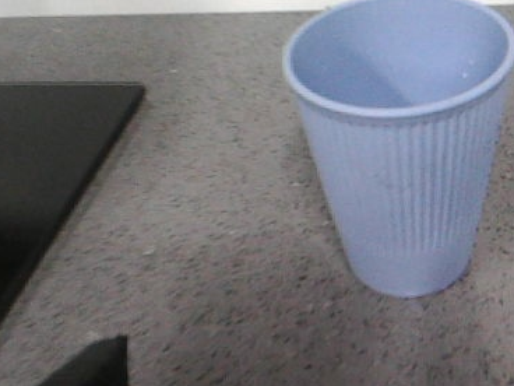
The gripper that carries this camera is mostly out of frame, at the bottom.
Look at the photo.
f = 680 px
what correction lines the end effector up with the pale blue ribbed cup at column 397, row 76? horizontal and vertical
Options: right by 0.022m, up by 0.019m | left by 0.022m, up by 0.019m
right by 0.022m, up by 0.019m
What's the forward offset of the pale blue ribbed cup from the fingertips along the tool axis?
Options: 0.123m | 0.183m | 0.273m | 0.406m
0.183m
